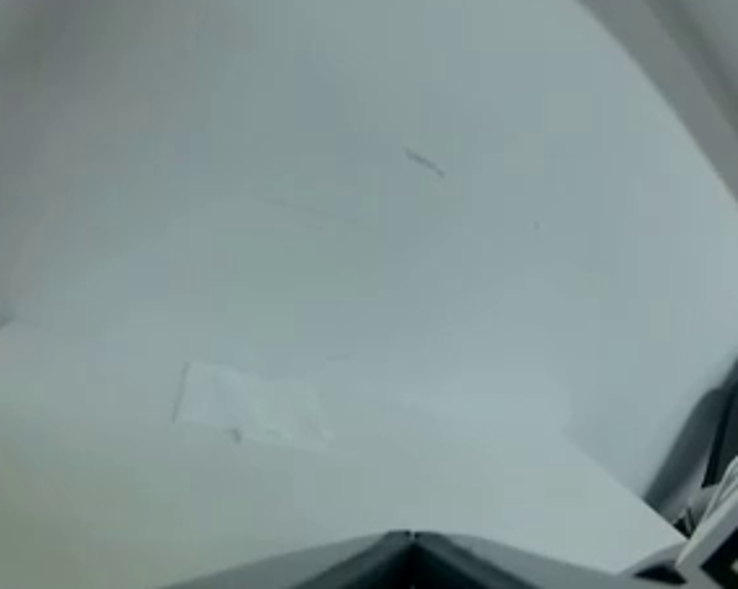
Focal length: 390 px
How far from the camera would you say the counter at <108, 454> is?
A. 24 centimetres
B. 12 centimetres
A
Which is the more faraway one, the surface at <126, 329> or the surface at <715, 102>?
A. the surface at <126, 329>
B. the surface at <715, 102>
B
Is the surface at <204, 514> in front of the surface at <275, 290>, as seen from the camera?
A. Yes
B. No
A
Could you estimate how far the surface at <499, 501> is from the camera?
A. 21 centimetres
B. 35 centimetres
B
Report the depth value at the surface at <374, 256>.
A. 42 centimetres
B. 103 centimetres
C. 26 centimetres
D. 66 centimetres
A
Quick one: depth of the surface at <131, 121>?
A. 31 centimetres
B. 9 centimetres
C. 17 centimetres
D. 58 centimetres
A
